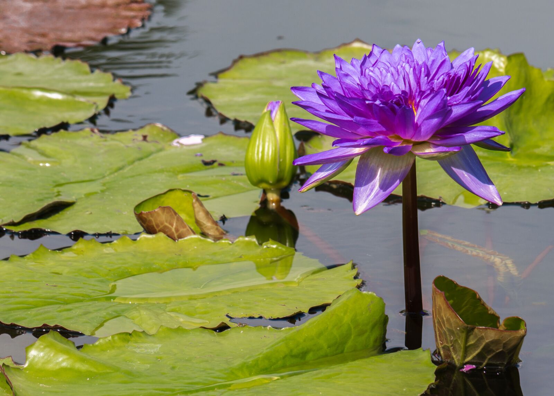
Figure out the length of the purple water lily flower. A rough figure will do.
0.15 m
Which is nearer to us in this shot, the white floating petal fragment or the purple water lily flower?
the purple water lily flower
